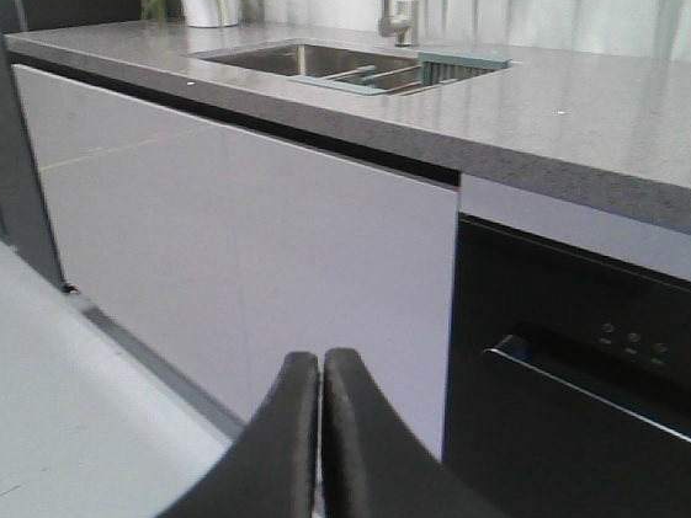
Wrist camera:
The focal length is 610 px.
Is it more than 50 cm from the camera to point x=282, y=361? yes
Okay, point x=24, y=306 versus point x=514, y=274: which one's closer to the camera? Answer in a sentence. In the depth comparison of point x=24, y=306 and point x=514, y=274, the closer one is point x=514, y=274.
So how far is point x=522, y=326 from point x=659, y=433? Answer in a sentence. Point x=659, y=433 lies at a distance from point x=522, y=326 of about 16.2 cm.
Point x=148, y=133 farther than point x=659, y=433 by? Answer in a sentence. Along the depth axis, point x=148, y=133 lies beyond point x=659, y=433 by 52.6 cm.
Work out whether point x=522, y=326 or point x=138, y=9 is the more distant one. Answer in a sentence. Out of point x=522, y=326 and point x=138, y=9, the one further from the camera is point x=138, y=9.
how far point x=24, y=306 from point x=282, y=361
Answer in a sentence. The actual distance between point x=24, y=306 and point x=282, y=361 is close to 112.6 cm.
